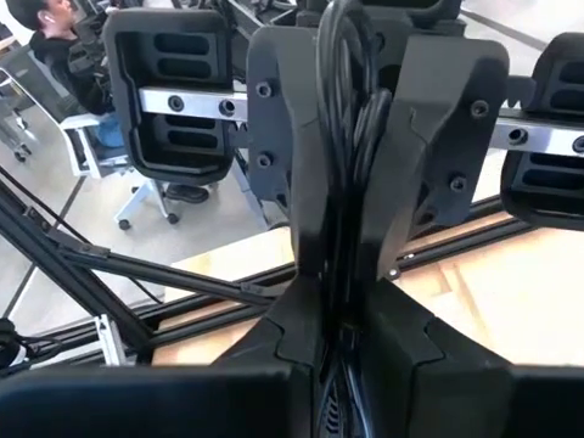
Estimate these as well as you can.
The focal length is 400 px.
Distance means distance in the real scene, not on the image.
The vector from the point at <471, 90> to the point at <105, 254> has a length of 53 cm.
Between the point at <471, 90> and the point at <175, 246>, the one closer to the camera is the point at <471, 90>.
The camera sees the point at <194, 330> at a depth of 64 cm.
